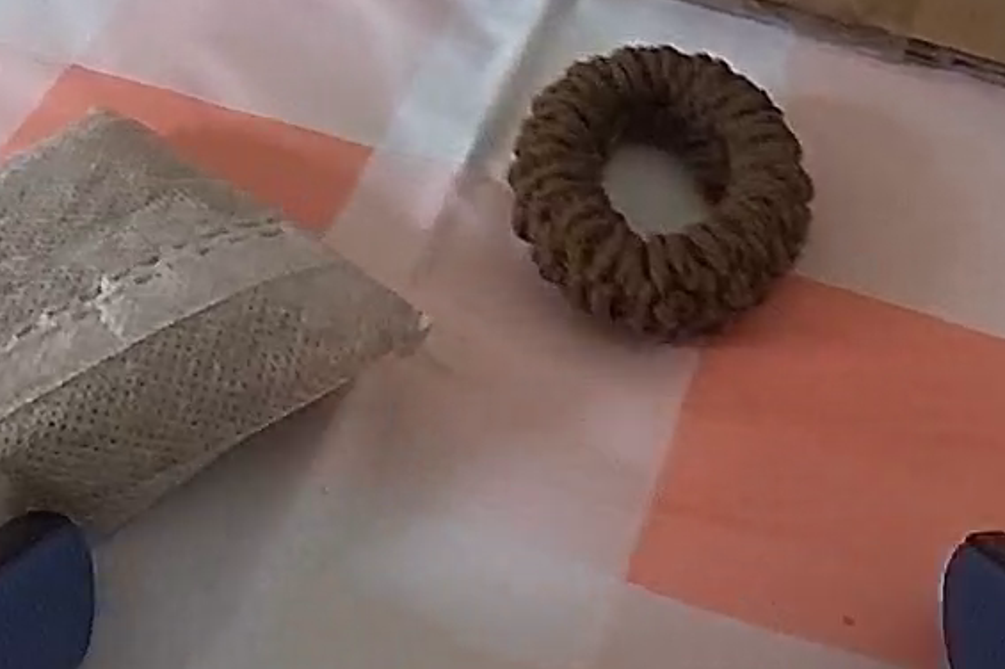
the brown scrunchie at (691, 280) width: 1.7 in.
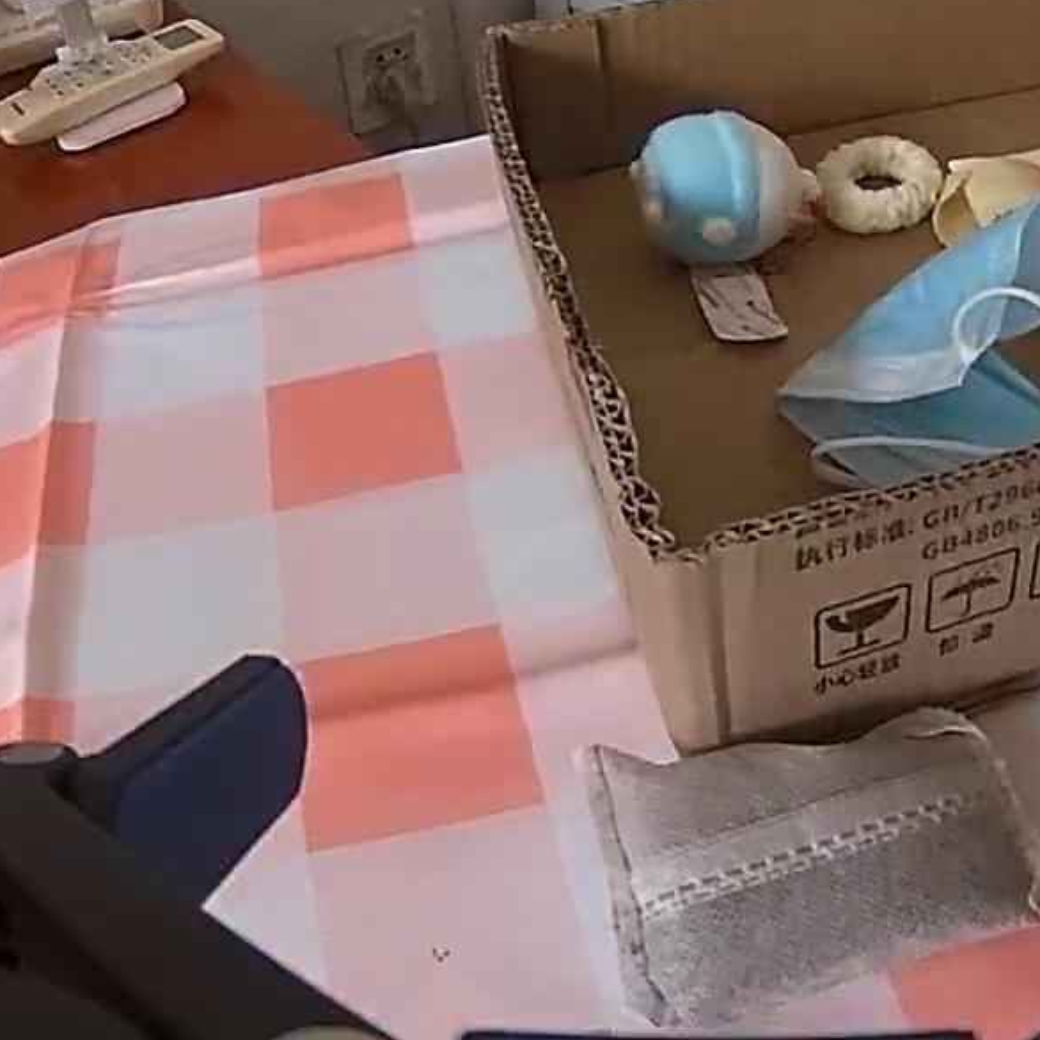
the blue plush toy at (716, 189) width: 1.9 in.
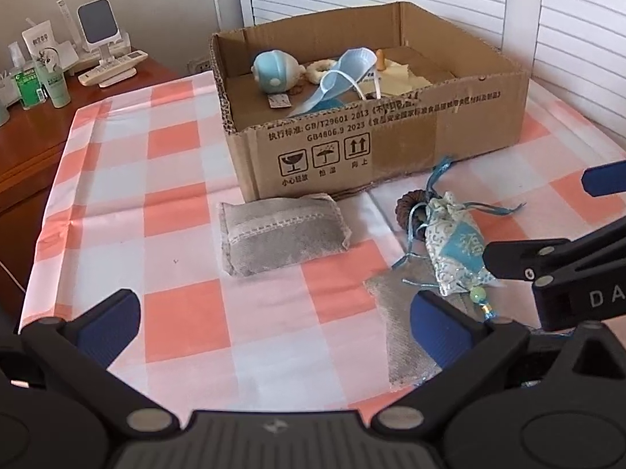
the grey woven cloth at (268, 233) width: 1.9 in.
